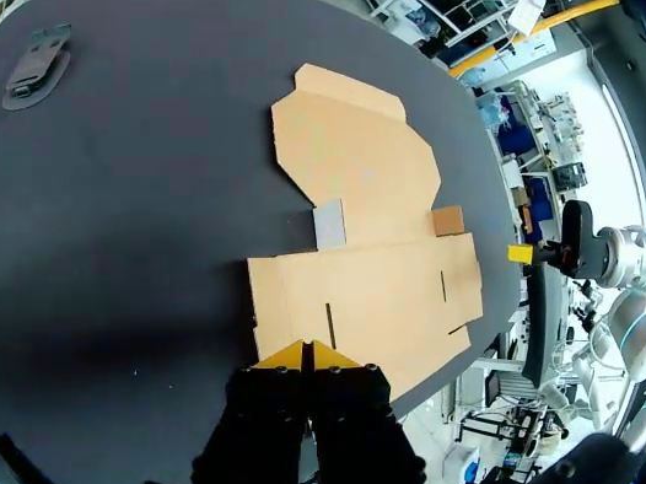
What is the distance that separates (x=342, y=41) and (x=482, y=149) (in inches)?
17.53

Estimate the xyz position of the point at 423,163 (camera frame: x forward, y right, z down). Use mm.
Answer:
(344, 145, -113)

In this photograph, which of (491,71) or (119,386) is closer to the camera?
(119,386)

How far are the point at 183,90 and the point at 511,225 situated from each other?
0.771m

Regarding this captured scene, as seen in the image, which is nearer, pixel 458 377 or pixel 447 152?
pixel 447 152

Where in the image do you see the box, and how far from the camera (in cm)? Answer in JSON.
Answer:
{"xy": [369, 242], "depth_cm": 26.2}

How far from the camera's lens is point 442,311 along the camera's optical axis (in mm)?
317

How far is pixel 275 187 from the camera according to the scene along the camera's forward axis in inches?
8.54

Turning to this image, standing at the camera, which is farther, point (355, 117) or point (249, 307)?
point (355, 117)

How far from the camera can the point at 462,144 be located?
46.3cm

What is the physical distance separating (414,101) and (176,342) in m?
0.474

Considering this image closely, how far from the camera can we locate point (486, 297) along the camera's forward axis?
0.417 meters

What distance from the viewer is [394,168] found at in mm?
306

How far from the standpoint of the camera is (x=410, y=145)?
0.337 meters

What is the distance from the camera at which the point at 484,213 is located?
0.461 metres

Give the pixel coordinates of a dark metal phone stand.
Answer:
(35, 69)

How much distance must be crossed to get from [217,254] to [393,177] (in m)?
0.221

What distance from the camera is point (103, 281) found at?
0.429 ft

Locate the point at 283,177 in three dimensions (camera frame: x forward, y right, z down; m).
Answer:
(0.222, -0.035, -0.057)
